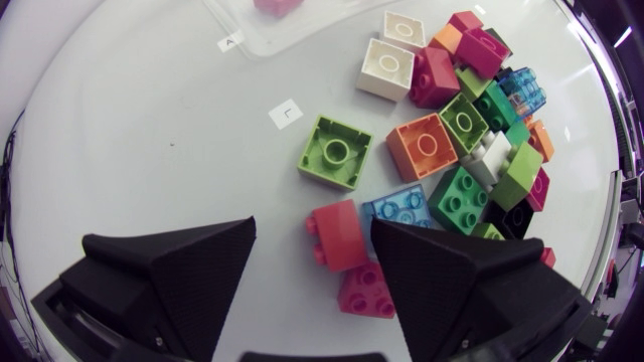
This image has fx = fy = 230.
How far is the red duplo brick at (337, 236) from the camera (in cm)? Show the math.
Physical span: about 1.9 cm
Opposite edges: (320, 241), (360, 231)
Apparent span = sqrt((360 - 320)^2 + (241 - 231)^2) = 41 px
Depth = focal length * physical span / apparent span = 230 * 1.9 / 41 = 10.7 cm
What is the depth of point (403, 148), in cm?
11.7
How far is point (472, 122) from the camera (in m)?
0.126
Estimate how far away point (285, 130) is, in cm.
14.2
